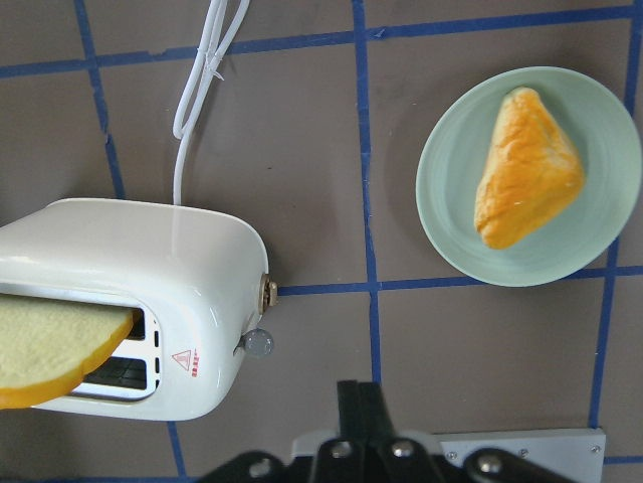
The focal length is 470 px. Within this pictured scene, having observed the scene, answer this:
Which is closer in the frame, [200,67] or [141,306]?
[141,306]

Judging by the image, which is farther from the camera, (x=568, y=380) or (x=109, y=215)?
(x=568, y=380)

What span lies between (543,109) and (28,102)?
0.470m

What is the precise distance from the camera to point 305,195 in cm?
45.9

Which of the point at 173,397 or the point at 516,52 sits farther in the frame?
the point at 516,52

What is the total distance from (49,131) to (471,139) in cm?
40.1

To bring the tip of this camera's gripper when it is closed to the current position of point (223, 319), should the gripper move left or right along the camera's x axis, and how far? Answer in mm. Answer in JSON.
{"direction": "left", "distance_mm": 84}

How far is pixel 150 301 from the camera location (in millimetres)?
319

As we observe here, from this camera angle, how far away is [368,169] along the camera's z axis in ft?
1.470

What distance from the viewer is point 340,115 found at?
1.421 ft

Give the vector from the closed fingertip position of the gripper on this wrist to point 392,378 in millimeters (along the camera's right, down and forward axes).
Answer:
(65, 95, 361)

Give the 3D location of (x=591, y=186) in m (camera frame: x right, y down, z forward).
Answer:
(0.251, -0.051, 0.437)

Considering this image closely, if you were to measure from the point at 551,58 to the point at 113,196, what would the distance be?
1.413 feet

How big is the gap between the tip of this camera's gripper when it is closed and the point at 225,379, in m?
0.209

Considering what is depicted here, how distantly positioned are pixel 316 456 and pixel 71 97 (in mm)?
444

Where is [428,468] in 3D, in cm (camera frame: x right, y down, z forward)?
(2.4, 5.1, 10.6)

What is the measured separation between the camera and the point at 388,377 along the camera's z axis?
52.1cm

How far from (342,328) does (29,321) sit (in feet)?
0.955

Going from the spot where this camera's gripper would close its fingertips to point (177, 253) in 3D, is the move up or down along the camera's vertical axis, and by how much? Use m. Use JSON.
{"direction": "up", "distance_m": 0.049}

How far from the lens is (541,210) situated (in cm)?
41.2

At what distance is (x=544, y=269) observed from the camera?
45.7cm

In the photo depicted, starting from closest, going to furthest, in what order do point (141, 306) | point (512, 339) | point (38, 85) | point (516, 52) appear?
point (141, 306), point (516, 52), point (38, 85), point (512, 339)

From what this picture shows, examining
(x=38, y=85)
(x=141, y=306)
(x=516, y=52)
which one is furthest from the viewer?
(x=38, y=85)

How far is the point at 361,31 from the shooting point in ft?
1.345

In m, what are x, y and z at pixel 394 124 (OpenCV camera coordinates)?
(0.066, -0.109, 0.434)

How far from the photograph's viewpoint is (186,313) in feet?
1.053

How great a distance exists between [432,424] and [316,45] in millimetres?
424
